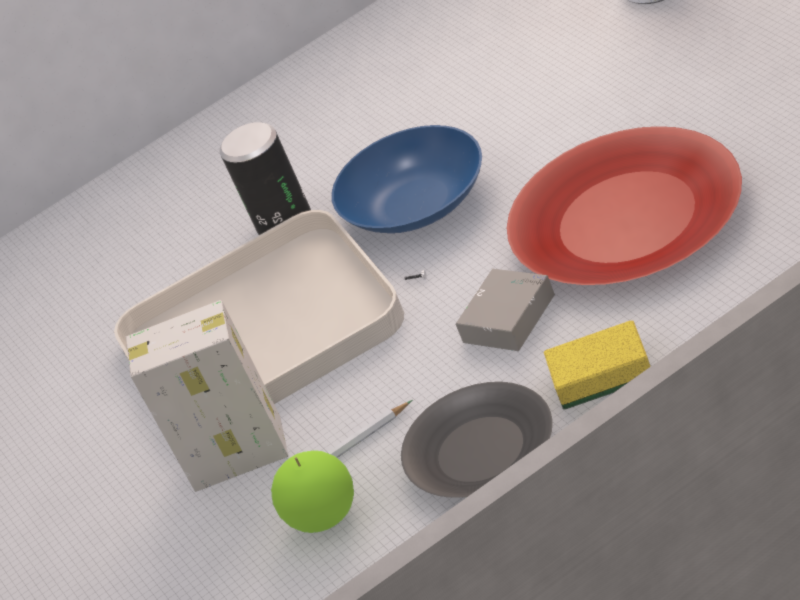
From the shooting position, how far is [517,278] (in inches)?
80.37

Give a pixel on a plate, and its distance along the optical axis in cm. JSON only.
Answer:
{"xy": [624, 205], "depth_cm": 211.3}

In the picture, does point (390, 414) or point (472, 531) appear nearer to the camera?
point (472, 531)

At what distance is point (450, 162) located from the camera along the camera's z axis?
7.395ft

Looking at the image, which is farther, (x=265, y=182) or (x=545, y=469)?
(x=265, y=182)

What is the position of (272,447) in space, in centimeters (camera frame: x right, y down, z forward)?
(-12.4, 14.4, 198.4)

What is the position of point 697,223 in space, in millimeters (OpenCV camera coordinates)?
(300, -77, 2048)

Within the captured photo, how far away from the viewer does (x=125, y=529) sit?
1.992m

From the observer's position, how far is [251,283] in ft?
7.285

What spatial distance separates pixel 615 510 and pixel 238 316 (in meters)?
0.705

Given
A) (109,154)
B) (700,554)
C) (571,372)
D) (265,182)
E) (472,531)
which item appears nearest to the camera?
(472,531)

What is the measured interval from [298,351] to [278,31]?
0.577 metres

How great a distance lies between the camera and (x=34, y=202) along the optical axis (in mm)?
2459

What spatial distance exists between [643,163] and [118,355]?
0.601 metres

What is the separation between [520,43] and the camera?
2.409 meters

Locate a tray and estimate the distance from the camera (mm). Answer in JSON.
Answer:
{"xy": [287, 301], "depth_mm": 2176}

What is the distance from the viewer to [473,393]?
195.4 centimetres

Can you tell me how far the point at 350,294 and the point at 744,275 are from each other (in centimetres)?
42.4

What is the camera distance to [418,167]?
227.3 cm
